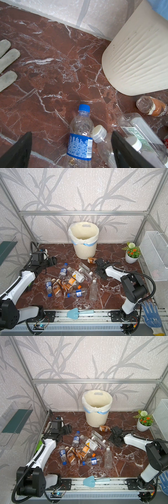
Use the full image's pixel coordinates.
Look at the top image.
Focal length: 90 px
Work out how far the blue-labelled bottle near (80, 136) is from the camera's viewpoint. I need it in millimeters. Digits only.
212
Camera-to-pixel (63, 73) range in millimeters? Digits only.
307
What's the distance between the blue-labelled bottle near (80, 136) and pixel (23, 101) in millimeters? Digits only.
168
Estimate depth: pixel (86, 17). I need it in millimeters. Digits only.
406
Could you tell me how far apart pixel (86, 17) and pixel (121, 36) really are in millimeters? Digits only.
196
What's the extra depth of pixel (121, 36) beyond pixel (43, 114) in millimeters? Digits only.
57
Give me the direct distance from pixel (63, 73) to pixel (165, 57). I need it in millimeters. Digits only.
256
